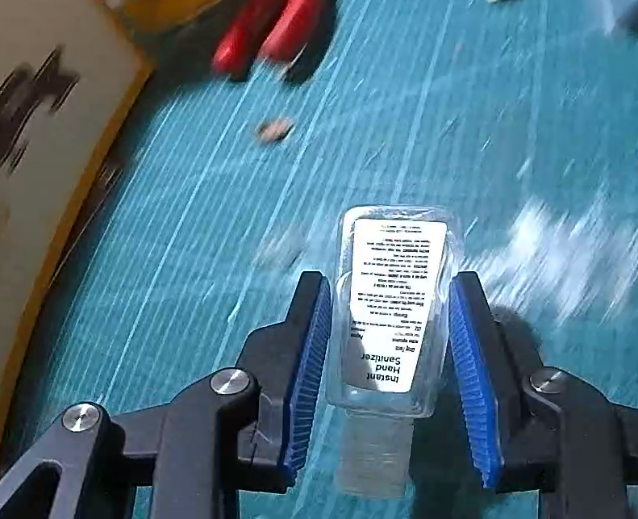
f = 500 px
- What's the depth of the spot at (x=129, y=60) in this frame, in cm? Number only.
= 27.4
- What's the depth of the spot at (x=581, y=242) in this frame, in cm? Number only.
= 15.2
- What's the depth of the spot at (x=555, y=256) in this frame, in cm? Number only.
= 15.4
- What's the depth of the spot at (x=192, y=81) in this frame, in cm? Number only.
= 27.3
- What's the depth of the spot at (x=408, y=395) in this frame, in cm? Number only.
= 12.1
- What's the depth of the spot at (x=452, y=22) in this frame, in cm? Number only.
= 21.6
